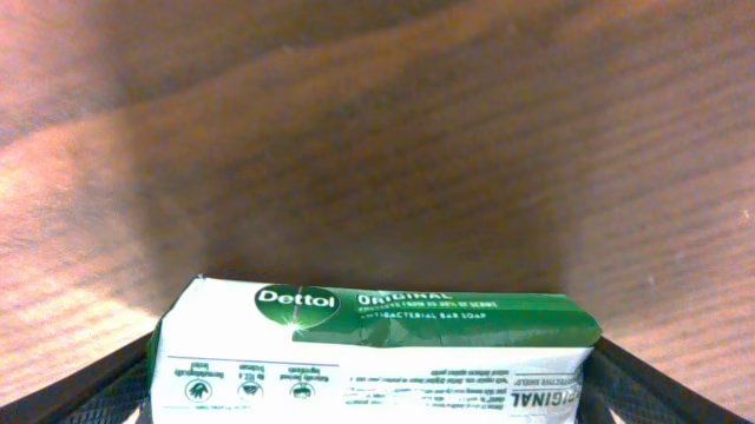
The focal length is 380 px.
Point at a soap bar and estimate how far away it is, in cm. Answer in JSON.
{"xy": [281, 352], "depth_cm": 7.0}
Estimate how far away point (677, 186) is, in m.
0.085
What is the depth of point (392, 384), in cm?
7.3
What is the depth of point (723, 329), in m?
0.098
